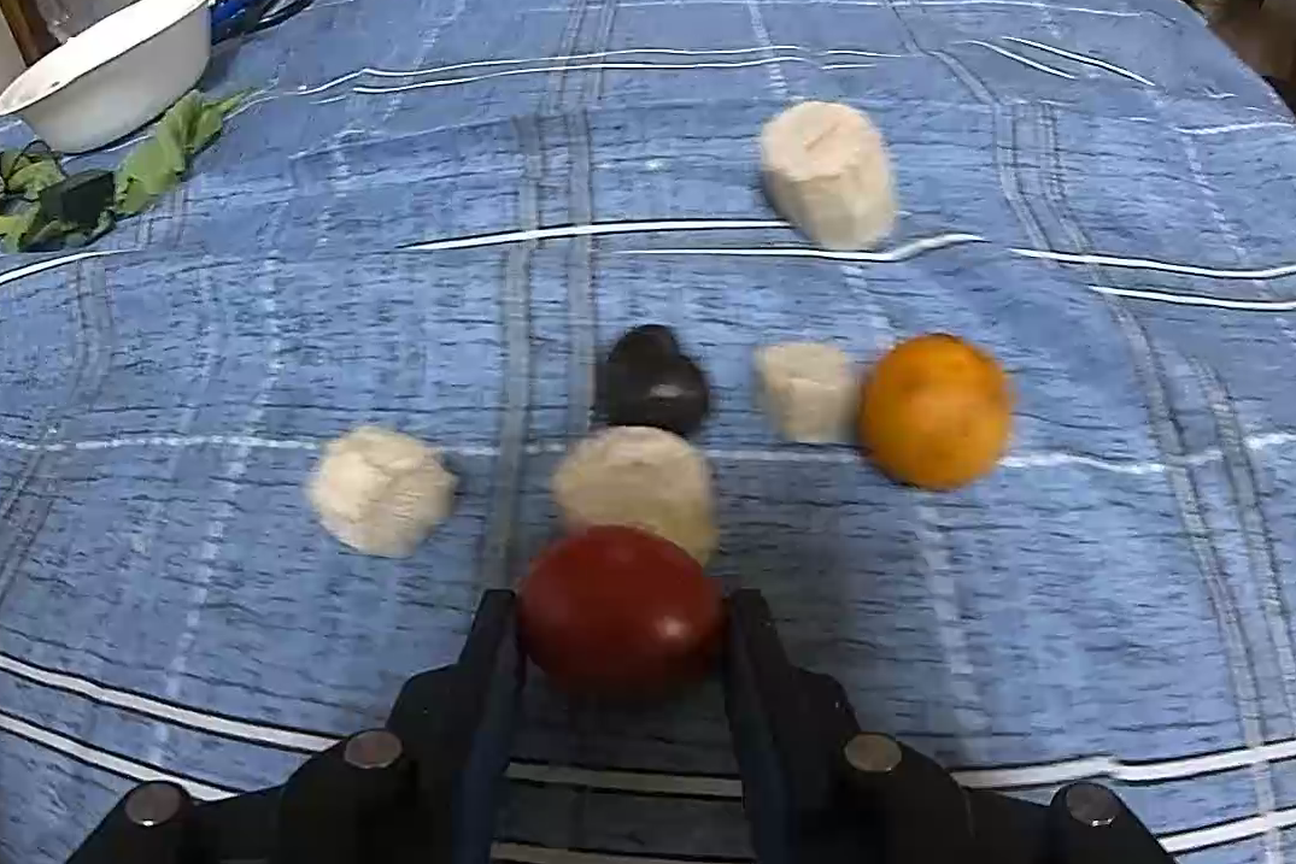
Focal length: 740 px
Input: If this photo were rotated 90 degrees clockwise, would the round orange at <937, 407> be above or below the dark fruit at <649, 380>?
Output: Below
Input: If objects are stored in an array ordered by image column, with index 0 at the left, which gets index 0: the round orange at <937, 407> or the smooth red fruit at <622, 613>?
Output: The smooth red fruit
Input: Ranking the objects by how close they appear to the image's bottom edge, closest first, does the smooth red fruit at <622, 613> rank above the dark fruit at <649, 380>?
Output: Yes
